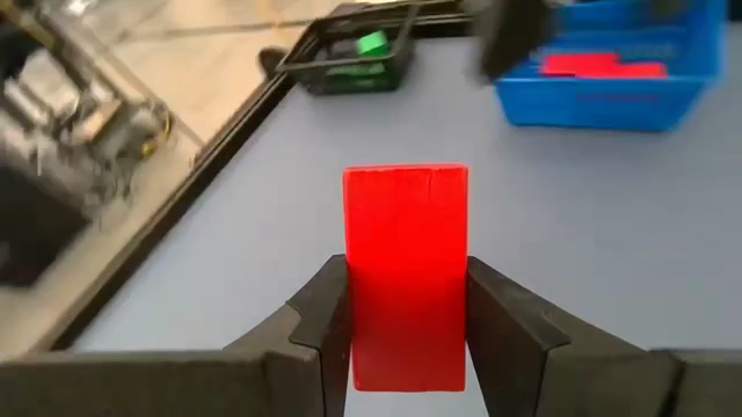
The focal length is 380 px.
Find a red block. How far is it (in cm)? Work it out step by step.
Location: (406, 198)
Endpoints: (405, 166), (405, 390)
Size in the image = 390 - 166 = 224 px
Actual size ≈ 5.9 cm
Distance = focal length · actual size / size in the image = 380 · 5.9 / 224 = 10.0 cm
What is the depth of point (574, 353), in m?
0.056
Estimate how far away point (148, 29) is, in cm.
410.0
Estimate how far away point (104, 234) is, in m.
1.990
